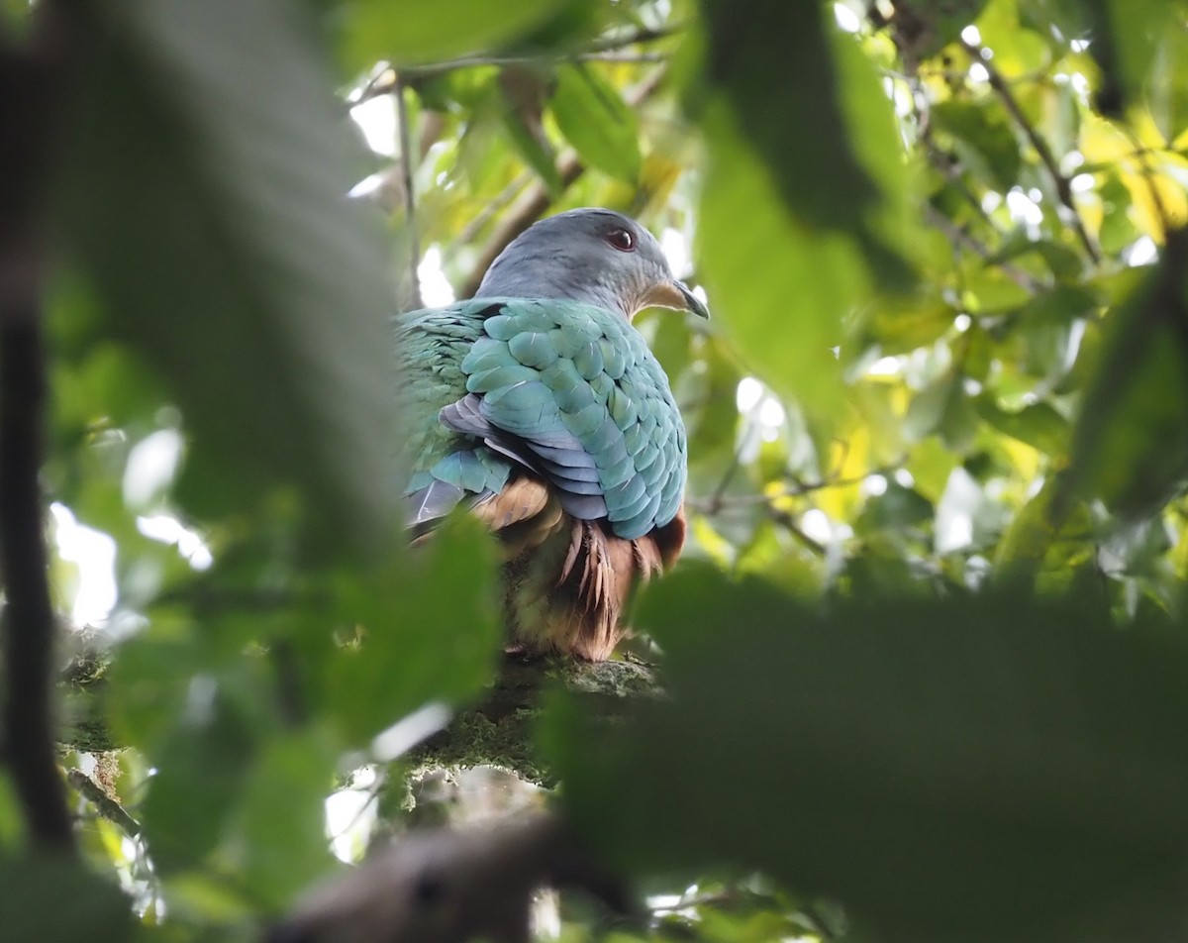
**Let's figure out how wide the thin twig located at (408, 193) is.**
0.4 centimetres

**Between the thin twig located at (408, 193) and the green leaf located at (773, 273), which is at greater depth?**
the thin twig

